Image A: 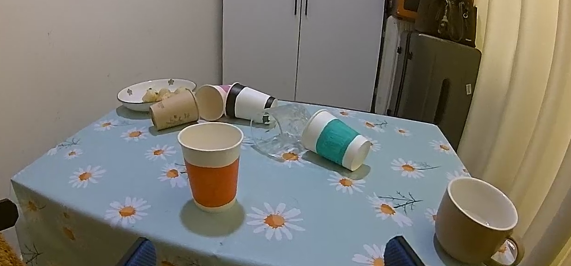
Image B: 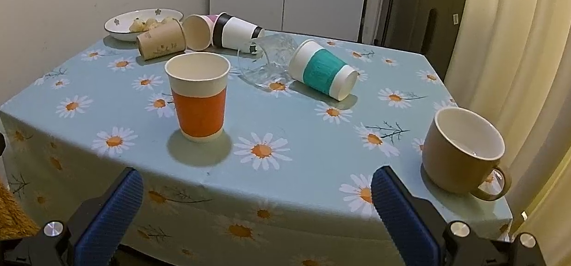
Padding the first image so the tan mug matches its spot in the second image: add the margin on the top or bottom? bottom
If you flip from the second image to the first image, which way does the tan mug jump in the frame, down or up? down
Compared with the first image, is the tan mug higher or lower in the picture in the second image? higher
